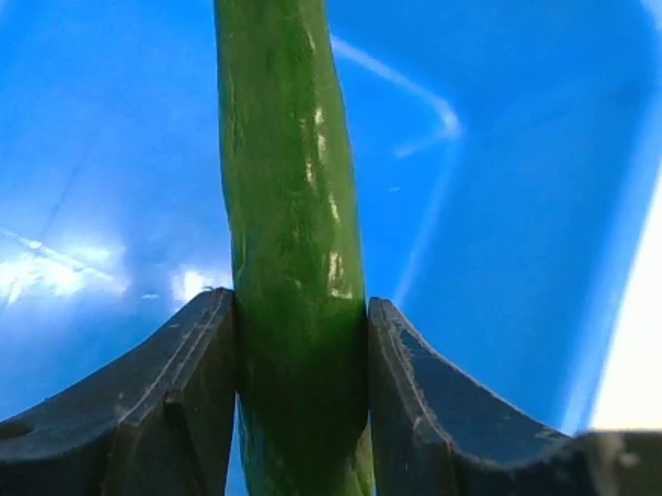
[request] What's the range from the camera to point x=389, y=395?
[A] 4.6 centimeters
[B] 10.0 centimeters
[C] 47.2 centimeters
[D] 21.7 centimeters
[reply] B
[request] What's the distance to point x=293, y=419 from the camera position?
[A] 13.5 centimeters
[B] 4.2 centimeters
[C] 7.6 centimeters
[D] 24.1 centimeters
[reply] A
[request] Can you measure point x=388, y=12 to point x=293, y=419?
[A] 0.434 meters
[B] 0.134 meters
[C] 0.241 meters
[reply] C
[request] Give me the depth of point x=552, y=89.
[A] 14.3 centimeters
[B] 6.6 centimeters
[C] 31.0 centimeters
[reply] C
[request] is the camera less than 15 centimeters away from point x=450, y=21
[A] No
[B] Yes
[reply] A
